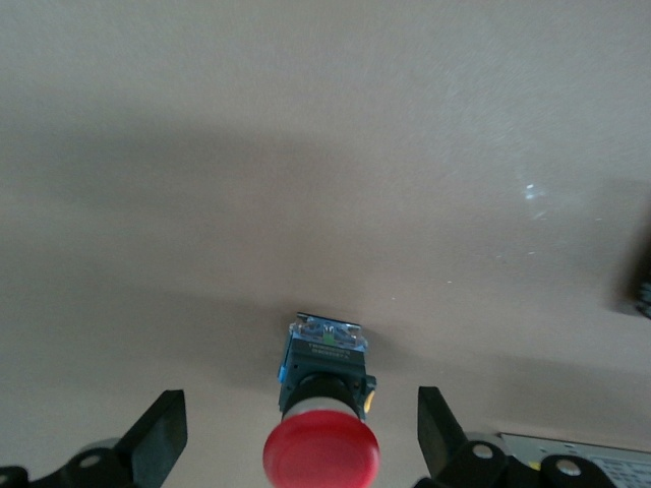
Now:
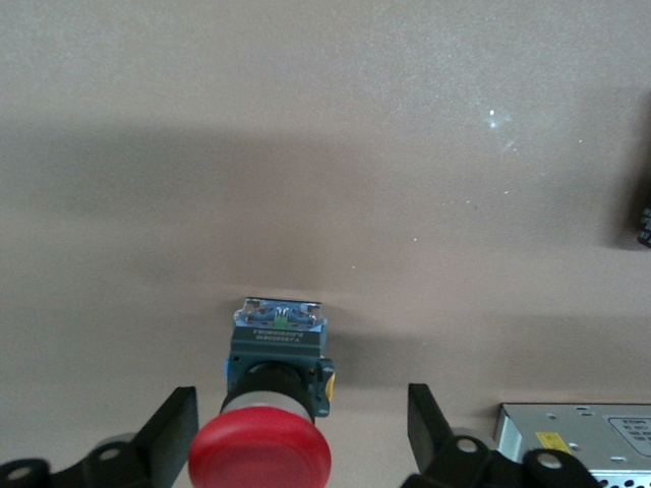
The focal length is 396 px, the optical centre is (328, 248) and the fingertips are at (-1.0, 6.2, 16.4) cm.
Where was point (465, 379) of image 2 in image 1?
[472, 408]
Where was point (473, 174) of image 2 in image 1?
[506, 234]
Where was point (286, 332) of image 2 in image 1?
[336, 349]
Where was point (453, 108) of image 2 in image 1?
[498, 178]
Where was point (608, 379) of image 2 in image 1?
[594, 423]
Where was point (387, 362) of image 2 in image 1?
[408, 384]
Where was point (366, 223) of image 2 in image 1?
[409, 262]
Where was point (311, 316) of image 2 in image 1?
[353, 336]
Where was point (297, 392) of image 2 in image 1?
[350, 401]
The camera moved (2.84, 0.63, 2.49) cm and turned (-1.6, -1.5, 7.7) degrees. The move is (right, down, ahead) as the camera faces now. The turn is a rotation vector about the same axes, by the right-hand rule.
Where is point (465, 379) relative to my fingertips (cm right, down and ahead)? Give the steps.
In image 1: (472, 408)
Lens distortion: small
Without the rotation = (472, 408) rotated by (1.6, 1.5, -7.7) degrees = (502, 376)
Disparity in x = 502 − 465 = 37 px
Pixels from centre = 502 − 328 = 174 px
Depth = (focal length × move right − pixels from centre × move ahead) ÷ disparity = (396 × 2.84 − 174 × 2.49) ÷ 37 = (1124.64 − 433.26) ÷ 37 = 691.38 ÷ 37 = 18.7 cm
Right of the camera = (x − centre x) × depth ÷ focal length = (465 − 328) × 18.7 ÷ 396 = 6.5 cm
Down from the camera = (y − centre y) × depth ÷ focal length = (379 − 248) × 18.7 ÷ 396 = 6.2 cm
From the fingertips = (right, down, depth) − fingertips = (6.5, 6.2, 18.7) − (-1.0, 6.2, 16.4) = (7.5, 0.0, 2.3) cm
Is that point where the fingertips would close? no
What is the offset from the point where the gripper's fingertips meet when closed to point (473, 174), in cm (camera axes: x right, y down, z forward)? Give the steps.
In image 1: (506, 234)
Lens distortion: small
Without the rotation = (506, 234) rotated by (1.6, 1.5, -7.7) degrees = (515, 198)
Disparity in x = 515 − 473 = 42 px
Pixels from centre = 515 − 328 = 187 px
Depth = (focal length × move right − pixels from centre × move ahead) ÷ disparity = (396 × 2.84 − 187 × 2.49) ÷ 42 = (1124.64 − 465.63) ÷ 42 = 659.01 ÷ 42 = 15.7 cm
Right of the camera = (x − centre x) × depth ÷ focal length = (473 − 328) × 15.7 ÷ 396 = 5.7 cm
Down from the camera = (y − centre y) × depth ÷ focal length = (174 − 248) × 15.7 ÷ 396 = -2.9 cm
From the fingertips = (right, down, depth) − fingertips = (5.7, -2.9, 15.7) − (-1.0, 6.2, 16.4) = (6.7, -9.1, -0.7) cm
Is that point where the fingertips would close? no
